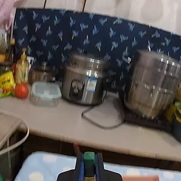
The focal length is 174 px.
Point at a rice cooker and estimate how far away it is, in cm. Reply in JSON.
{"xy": [85, 83], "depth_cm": 88.0}
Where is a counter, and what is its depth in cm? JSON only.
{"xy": [117, 132], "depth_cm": 77.2}
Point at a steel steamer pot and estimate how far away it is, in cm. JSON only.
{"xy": [154, 87], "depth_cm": 78.4}
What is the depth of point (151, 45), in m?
1.045
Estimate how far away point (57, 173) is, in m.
0.537
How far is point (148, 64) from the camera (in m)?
0.771
